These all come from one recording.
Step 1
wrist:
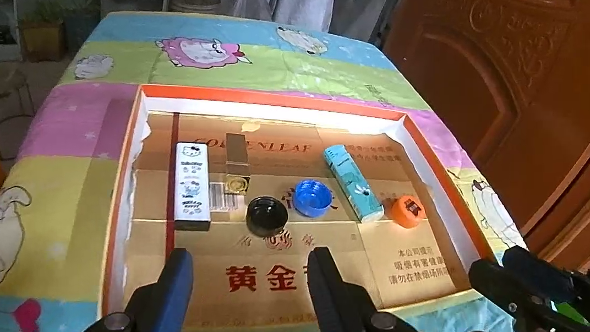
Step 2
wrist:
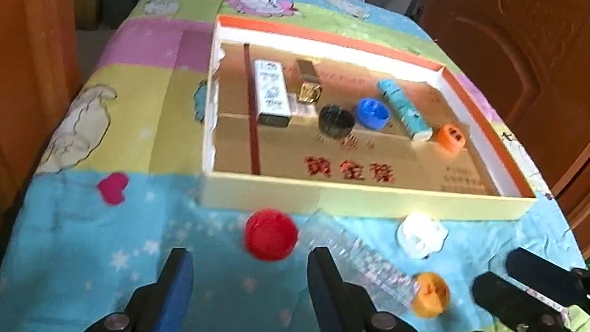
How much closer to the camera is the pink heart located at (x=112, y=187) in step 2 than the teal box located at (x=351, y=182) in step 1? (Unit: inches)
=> 3.4 inches.
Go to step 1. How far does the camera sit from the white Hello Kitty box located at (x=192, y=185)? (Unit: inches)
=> Approx. 9.7 inches.
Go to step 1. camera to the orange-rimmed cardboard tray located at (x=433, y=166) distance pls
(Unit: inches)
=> Approx. 12.6 inches.
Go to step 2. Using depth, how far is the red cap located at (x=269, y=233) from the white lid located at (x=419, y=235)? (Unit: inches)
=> Approx. 4.4 inches.
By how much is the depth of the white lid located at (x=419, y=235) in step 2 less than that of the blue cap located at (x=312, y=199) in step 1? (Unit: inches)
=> 1.9 inches.
